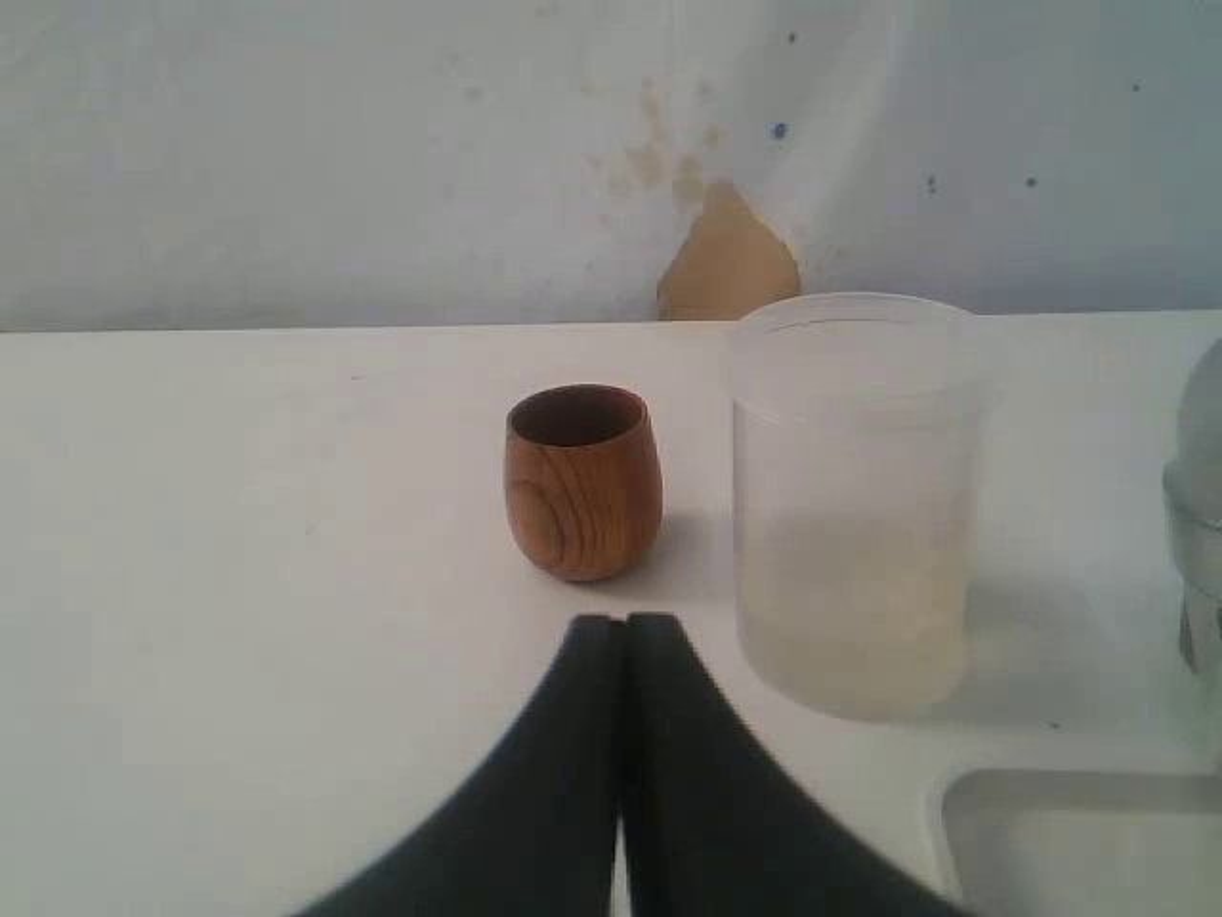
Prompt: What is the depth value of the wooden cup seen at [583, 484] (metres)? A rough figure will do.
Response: About 0.40 m from the camera.

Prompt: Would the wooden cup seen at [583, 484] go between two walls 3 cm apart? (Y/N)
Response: N

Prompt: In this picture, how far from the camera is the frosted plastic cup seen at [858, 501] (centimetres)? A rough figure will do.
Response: Depth: 32 cm.

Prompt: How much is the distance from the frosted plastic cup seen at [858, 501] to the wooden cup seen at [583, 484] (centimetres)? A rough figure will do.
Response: 13 cm or so.

